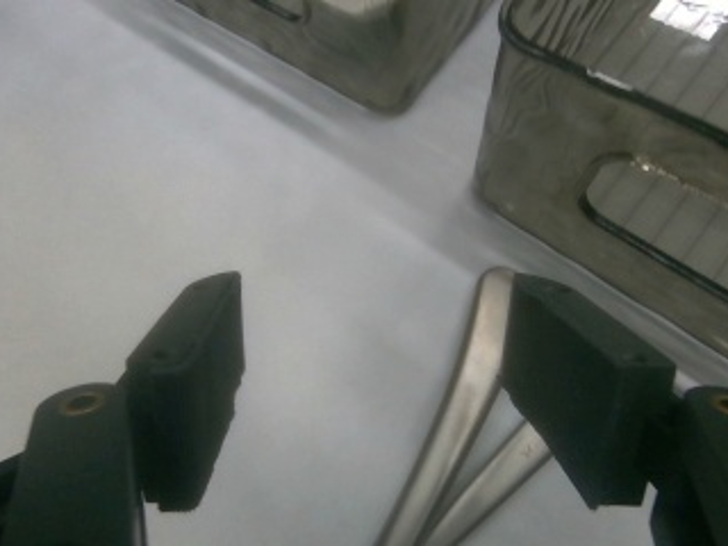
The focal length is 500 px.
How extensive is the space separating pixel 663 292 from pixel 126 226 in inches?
7.32

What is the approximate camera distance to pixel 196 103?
0.205 m

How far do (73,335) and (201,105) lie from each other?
10.6cm

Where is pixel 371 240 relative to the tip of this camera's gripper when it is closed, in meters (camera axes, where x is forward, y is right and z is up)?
(0.067, 0.002, 0.018)

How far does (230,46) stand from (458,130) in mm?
107

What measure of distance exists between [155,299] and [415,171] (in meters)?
0.108

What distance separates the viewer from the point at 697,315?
0.144 metres

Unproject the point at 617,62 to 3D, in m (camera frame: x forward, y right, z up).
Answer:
(0.191, 0.094, 0.079)

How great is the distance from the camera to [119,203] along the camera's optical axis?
0.193 metres

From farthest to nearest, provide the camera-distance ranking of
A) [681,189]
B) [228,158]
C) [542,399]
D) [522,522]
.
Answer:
[228,158], [681,189], [522,522], [542,399]

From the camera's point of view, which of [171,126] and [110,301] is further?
[171,126]

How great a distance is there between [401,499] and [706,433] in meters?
0.107

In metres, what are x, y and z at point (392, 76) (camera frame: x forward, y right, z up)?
(0.172, 0.010, 0.068)

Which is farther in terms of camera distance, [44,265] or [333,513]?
[44,265]

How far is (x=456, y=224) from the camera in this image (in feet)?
0.585

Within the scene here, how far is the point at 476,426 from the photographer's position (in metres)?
0.157

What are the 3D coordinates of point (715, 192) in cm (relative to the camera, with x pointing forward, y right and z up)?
(10.4, 7.0, 1.6)

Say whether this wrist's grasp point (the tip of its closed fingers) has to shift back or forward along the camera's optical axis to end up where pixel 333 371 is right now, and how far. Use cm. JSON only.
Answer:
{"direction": "forward", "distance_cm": 5.3}

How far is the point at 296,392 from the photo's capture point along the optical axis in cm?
16.5

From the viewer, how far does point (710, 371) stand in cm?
15.7

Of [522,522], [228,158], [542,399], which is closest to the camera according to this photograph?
[542,399]

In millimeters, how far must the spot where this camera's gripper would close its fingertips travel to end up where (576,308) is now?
44

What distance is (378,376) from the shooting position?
0.164 m

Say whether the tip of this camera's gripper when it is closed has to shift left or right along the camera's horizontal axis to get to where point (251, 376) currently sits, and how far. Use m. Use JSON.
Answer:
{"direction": "left", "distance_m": 0.040}

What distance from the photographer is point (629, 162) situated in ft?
0.372

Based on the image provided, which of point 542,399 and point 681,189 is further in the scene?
point 681,189

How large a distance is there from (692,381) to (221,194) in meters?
0.171
